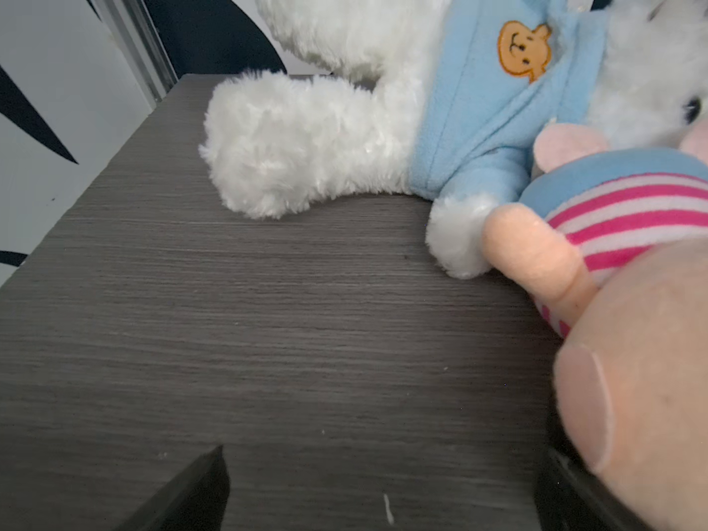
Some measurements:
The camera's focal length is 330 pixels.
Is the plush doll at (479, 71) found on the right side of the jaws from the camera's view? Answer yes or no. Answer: Yes
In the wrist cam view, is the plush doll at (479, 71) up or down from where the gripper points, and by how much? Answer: Up by 0.103 metres
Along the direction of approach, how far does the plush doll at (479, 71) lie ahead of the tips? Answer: 0.130 metres
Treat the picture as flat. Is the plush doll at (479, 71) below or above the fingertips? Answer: Above
